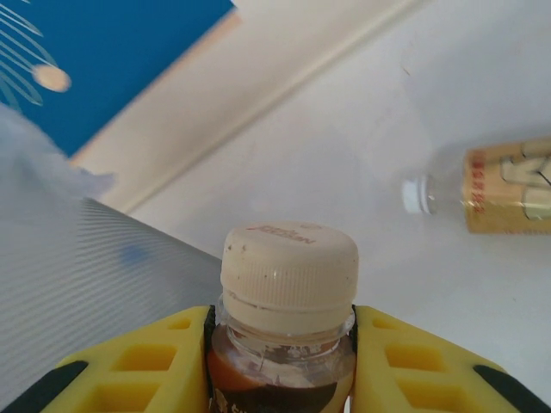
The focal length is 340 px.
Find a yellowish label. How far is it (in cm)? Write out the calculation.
Position in the image: (508, 176)
Edges: (507, 144), (507, 232)
Span in pixels = 232 - 144 = 88 px
Actual span ≈ 6.0 cm
Depth = focal length × actual span / span in pixels = 340 × 6.0 / 88 = 23.2 cm
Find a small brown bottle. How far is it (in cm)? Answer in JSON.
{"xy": [281, 357], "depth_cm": 7.1}
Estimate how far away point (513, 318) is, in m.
0.239
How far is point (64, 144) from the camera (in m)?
0.496
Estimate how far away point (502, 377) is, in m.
0.059
